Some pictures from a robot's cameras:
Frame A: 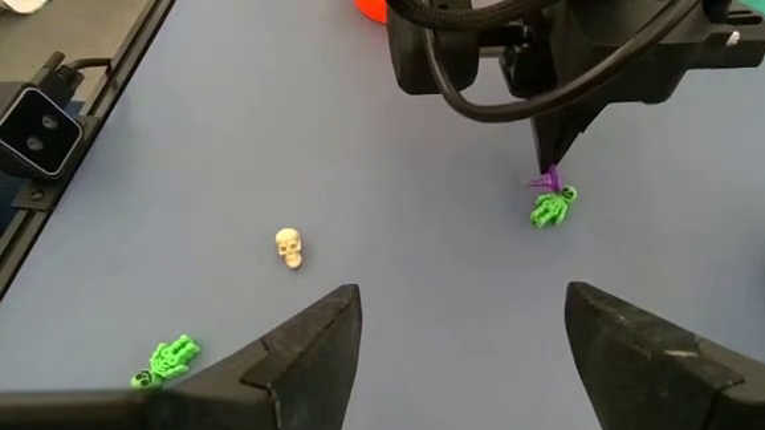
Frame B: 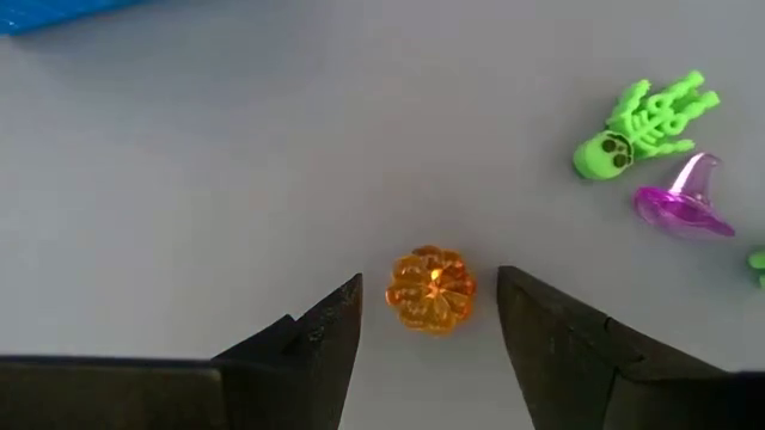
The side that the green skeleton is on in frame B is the right.
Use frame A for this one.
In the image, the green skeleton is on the right.
